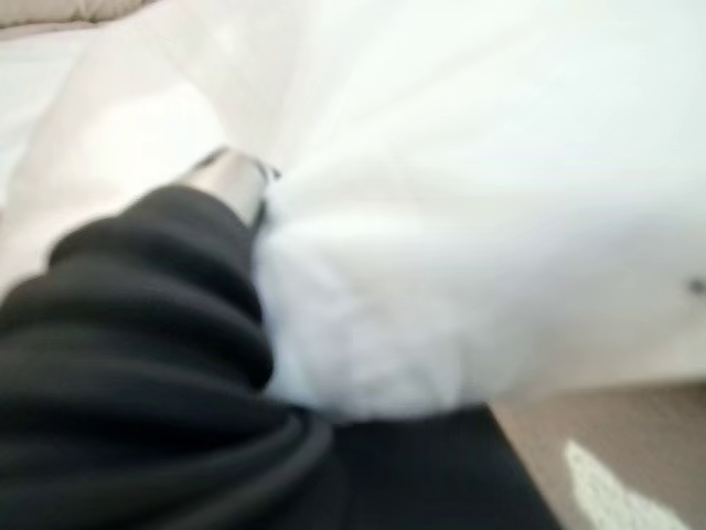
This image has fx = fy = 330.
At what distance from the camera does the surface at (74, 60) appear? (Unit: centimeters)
36.8 centimeters.
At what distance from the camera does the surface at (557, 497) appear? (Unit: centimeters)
13.9 centimeters.
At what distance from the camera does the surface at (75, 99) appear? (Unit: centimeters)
31.3 centimeters.
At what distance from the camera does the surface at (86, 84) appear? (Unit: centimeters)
33.2 centimeters.
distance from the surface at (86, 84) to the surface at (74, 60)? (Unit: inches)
2.9 inches.
